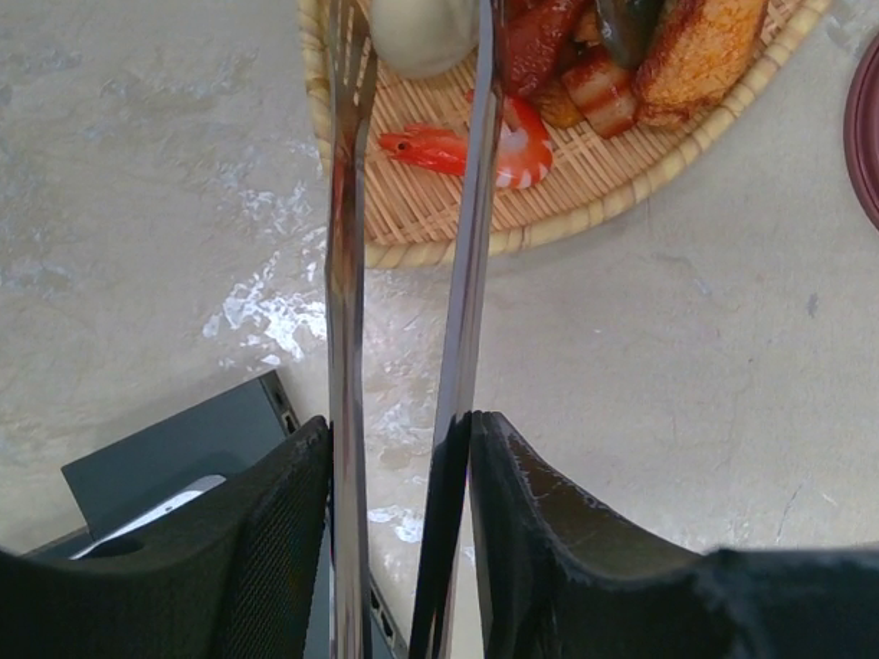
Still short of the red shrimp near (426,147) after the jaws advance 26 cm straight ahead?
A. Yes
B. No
B.
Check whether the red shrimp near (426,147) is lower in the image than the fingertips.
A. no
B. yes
A.
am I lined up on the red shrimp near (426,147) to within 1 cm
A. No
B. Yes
A.
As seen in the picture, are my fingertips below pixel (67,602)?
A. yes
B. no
B.
